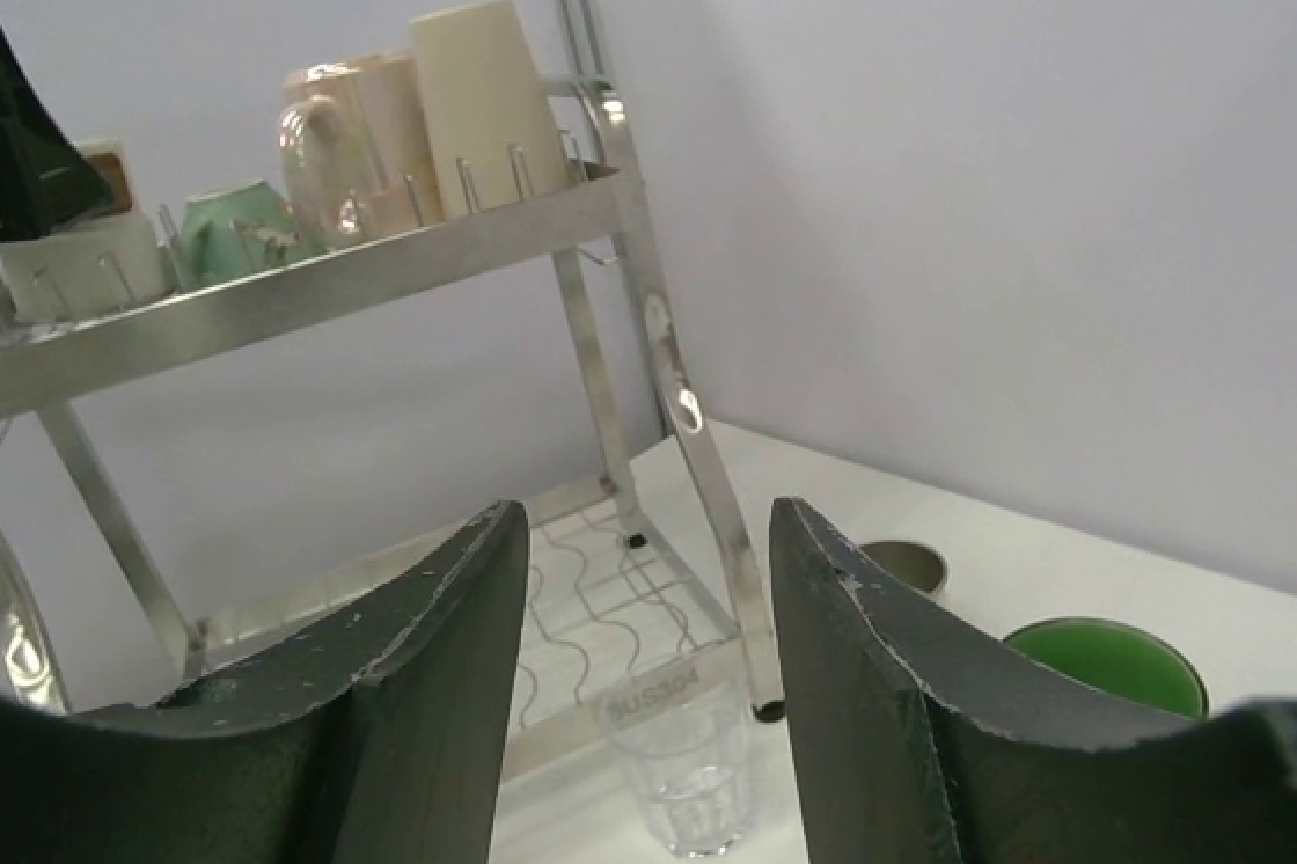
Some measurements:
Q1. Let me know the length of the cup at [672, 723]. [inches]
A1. About 4.2 inches.

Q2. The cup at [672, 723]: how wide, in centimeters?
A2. About 7.4 centimeters.

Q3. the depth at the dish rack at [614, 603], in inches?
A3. About 26.9 inches.

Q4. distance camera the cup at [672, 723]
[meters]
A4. About 0.547 meters.

